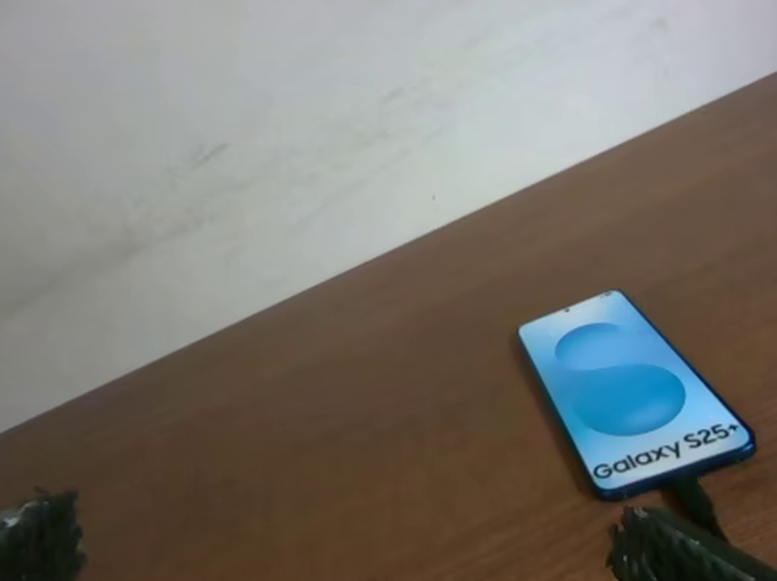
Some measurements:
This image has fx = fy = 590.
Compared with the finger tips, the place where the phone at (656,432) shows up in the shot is higher.
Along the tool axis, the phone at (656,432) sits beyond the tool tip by 17 cm.
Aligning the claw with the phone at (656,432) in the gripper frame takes 15 cm right and 10 cm down.
